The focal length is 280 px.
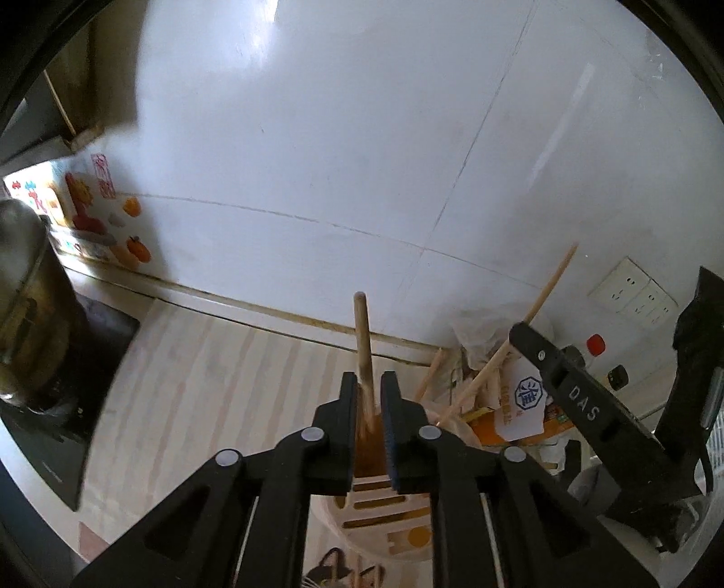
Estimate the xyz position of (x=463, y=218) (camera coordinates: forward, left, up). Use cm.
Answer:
(25.3, -9.9, 8.9)

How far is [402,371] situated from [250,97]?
17.16 inches

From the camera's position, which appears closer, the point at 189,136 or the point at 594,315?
the point at 189,136

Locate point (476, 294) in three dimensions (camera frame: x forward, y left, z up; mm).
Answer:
(334, -144, 17)

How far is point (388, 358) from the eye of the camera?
46.4cm

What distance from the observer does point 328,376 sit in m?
0.42

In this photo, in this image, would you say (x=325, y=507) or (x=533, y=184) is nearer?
(x=325, y=507)

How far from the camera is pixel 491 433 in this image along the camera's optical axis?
0.32 meters

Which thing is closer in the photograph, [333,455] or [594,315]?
[333,455]

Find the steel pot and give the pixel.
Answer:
[22,289]

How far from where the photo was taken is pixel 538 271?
286 mm

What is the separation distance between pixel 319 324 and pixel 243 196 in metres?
0.23

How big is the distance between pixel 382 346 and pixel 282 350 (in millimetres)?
162

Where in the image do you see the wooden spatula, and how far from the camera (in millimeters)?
(362, 334), 132 millimeters

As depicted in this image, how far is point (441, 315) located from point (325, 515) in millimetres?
296

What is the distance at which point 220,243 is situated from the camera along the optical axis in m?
0.32

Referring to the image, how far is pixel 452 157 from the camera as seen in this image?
206 millimetres

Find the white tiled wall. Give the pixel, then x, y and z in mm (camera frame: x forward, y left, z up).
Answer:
(362, 135), at (202, 1, 145)

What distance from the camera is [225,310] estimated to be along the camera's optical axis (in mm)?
420

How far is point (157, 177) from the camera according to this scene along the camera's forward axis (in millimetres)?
237
